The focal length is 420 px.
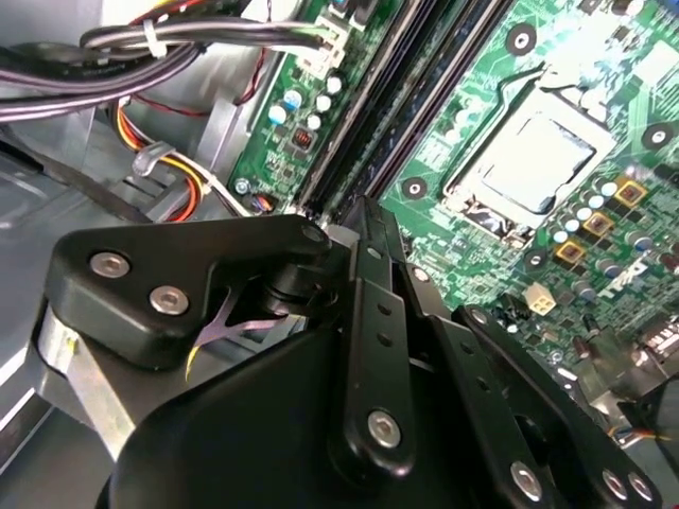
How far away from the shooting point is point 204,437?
5.8cm

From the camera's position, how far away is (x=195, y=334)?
74 millimetres

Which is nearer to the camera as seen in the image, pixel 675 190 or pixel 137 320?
pixel 137 320

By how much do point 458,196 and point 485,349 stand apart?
0.104 metres

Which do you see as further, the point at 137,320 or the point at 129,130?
the point at 129,130

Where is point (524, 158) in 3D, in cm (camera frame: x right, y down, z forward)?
(8.3, -4.1, 18.6)

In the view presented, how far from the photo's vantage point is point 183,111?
0.207 metres

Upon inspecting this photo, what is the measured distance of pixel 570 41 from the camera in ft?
0.542

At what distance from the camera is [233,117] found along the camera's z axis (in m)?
0.200

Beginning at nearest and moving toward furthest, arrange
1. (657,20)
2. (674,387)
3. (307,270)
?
(307,270) < (657,20) < (674,387)

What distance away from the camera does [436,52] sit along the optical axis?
17.0cm

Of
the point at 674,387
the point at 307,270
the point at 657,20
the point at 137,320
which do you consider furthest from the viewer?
the point at 674,387

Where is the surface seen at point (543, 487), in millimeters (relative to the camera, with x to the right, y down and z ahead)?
(33, 38, 67)

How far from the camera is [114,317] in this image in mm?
69

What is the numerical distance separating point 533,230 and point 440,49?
9.6 centimetres

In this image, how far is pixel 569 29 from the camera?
0.163 meters

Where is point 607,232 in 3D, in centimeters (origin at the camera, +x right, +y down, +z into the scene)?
(13.3, -0.9, 20.6)

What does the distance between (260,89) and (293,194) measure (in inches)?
2.04

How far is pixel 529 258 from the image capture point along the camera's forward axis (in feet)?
0.713

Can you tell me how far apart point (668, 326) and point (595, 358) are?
0.041 m

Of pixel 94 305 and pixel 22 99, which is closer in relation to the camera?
pixel 94 305

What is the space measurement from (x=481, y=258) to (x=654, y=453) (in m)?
0.126
